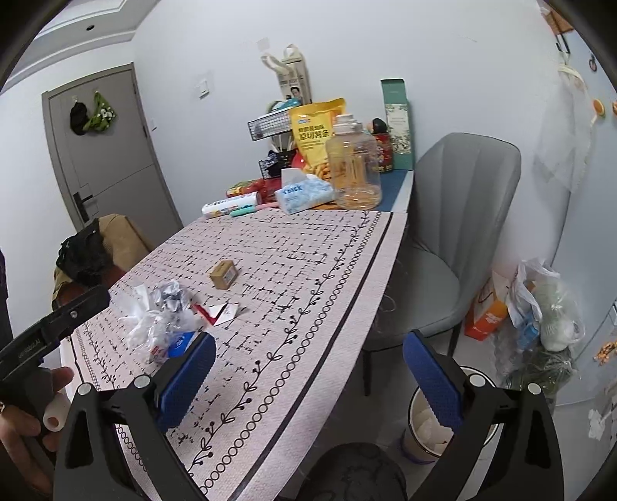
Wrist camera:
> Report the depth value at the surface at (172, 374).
~72 mm.
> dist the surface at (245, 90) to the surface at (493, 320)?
~1614 mm.
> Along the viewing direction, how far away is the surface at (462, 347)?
~898 mm.
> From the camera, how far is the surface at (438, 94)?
~596 mm.
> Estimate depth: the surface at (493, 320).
~787 mm.
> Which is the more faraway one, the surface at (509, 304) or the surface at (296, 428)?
The surface at (509, 304).
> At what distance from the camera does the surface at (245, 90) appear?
~935 mm.
